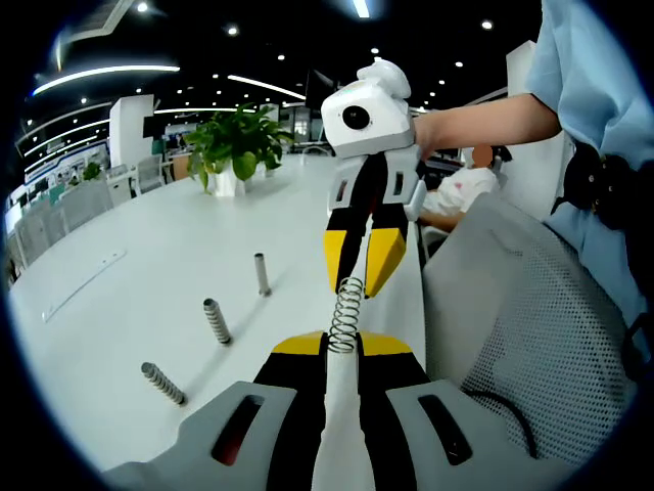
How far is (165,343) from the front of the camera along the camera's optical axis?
0.17 m

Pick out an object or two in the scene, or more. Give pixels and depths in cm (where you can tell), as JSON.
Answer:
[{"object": "sprung pin", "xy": [162, 384]}, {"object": "bare pin", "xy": [262, 273], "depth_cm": 24.9}, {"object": "spring", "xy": [346, 308]}]

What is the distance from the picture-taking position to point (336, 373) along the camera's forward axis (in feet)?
0.57

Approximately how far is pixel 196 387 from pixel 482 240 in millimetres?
353

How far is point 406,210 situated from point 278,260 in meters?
0.24

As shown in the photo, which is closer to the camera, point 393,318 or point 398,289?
point 393,318

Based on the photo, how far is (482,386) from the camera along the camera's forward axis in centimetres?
12.6

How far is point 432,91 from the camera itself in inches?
164.89

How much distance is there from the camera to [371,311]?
0.827 ft

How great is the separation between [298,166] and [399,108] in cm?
115.9

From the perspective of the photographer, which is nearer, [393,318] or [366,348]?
[366,348]

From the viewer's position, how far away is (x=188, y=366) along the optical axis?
153 millimetres

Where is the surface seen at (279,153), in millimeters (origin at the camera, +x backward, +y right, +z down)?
(-710, -197, -303)

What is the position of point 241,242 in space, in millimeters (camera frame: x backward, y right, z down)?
(-385, -177, 7)

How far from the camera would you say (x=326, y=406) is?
0.14 metres

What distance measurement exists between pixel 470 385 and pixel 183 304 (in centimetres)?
34.5

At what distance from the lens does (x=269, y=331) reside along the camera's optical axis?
0.21 metres

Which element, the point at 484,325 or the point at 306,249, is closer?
the point at 484,325
